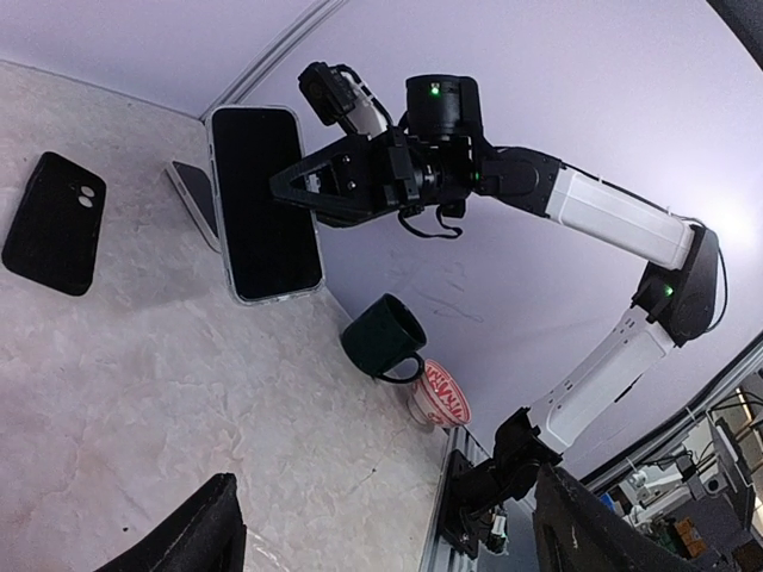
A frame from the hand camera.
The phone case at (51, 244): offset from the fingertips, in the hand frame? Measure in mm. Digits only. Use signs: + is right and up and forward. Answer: -251, 6, 177
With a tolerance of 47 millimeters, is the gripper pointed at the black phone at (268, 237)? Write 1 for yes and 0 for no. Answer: 0
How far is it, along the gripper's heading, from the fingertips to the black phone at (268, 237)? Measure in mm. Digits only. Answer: 216
